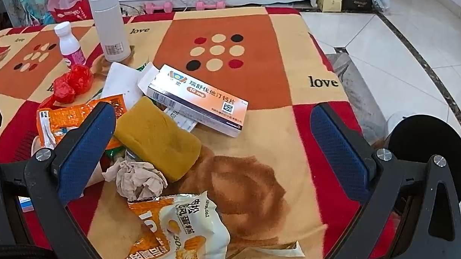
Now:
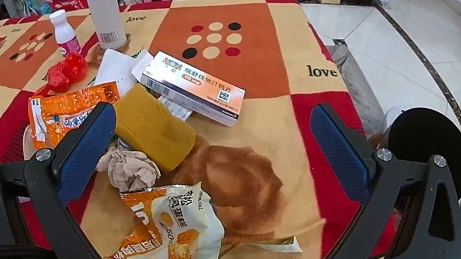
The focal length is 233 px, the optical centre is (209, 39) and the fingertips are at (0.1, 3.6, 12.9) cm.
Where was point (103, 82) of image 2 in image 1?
[110, 94]
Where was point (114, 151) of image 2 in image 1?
[122, 162]
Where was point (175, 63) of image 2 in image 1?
[180, 76]
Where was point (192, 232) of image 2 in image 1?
[199, 238]
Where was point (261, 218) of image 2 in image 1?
[265, 224]
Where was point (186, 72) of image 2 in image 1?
[191, 84]
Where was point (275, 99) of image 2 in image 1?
[277, 110]
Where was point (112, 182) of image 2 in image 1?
[120, 192]
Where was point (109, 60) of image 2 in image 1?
[115, 73]
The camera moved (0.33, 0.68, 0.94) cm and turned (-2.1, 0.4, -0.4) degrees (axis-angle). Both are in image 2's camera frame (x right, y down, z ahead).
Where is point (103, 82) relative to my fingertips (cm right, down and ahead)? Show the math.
Match in image 1: (110, 94)
Lens distortion: too large to triangulate
Estimated depth ≈ 28.3 cm
Right of the camera ≈ -14.0 cm
Down from the camera ≈ 5.7 cm
From the fingertips = (right, down, depth) − fingertips = (-14.0, 5.7, 28.3) − (0.1, 3.6, 12.9) = (-14.1, 2.1, 15.4) cm
Between the fingers? no
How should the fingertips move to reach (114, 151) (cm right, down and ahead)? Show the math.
Match in image 1: (122, 162)
Lens distortion: too large to triangulate
Estimated depth ≈ 21.4 cm
Right of the camera ≈ -10.2 cm
Down from the camera ≈ 12.1 cm
From the fingertips = (right, down, depth) − fingertips = (-10.2, 12.1, 21.4) − (0.1, 3.6, 12.9) = (-10.3, 8.5, 8.5) cm
Between the fingers? no
